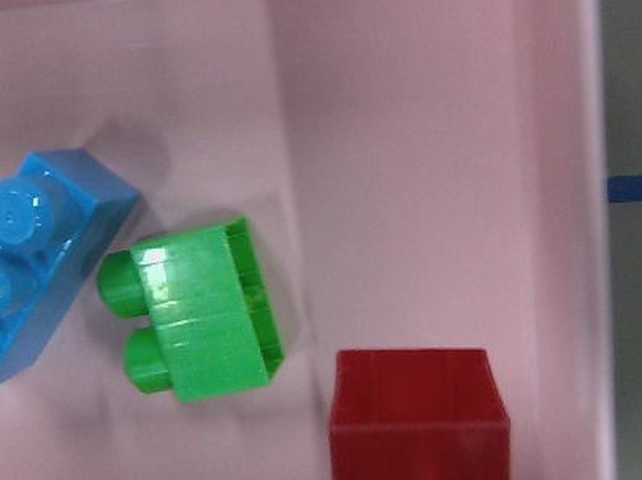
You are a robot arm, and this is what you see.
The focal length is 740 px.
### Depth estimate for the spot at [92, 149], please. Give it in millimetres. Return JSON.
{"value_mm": 307}

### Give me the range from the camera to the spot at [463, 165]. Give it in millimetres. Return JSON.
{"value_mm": 285}

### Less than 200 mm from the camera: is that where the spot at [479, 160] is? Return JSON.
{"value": false}

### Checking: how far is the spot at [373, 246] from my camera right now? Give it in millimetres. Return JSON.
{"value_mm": 295}

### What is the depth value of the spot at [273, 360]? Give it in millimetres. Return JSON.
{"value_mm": 289}

